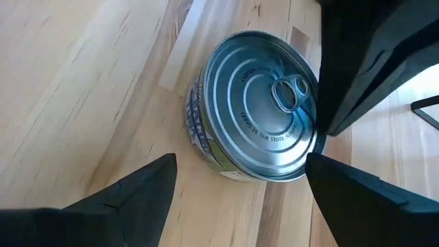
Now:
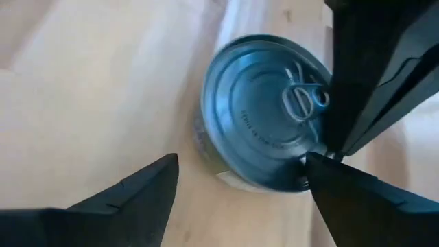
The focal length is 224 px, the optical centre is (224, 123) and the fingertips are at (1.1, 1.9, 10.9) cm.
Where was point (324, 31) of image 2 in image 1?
[291, 31]
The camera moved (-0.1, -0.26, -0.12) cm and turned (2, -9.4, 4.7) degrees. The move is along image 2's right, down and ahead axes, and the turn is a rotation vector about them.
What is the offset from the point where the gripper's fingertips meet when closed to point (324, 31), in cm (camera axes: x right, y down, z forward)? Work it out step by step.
In image 1: (291, 31)
Lens distortion: small
Corrected for the turn = (291, 31) rotated by (-2, 9.4, -4.7) degrees = (324, 28)
Shift in y = 28 - 31 = -3 px, too small to triangulate
Estimated depth ≈ 19.3 cm
Right of the camera ≈ 8.8 cm
Down from the camera ≈ -8.0 cm
Offset = (right, down, depth) - fingertips = (8.8, -8.0, 19.3) - (1.1, 1.9, 10.9) = (7.7, -9.9, 8.4) cm
Would closing now pinch that exact spot? no
